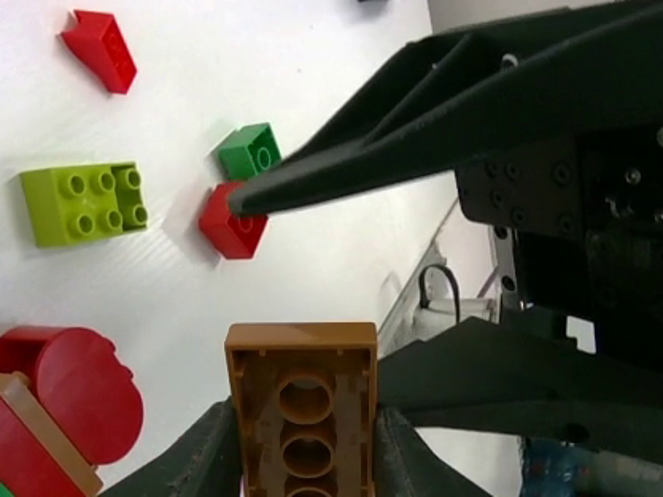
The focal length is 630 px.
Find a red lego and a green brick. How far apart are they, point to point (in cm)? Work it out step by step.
Red lego: at (96, 40), depth ≈ 26.5 cm
Green brick: at (93, 202), depth ≈ 26.5 cm
Offset in the image plane ≈ 7.0 cm
Depth offset = 26.5 - 26.5 = 0.0 cm
Total distance = √(offset in the image plane² + depth offset²) = √(7.0² + 0.0²) = 7.0 cm
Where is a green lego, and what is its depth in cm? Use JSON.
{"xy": [247, 151], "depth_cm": 35.3}
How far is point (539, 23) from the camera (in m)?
0.15
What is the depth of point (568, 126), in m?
0.14
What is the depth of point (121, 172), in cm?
27.6
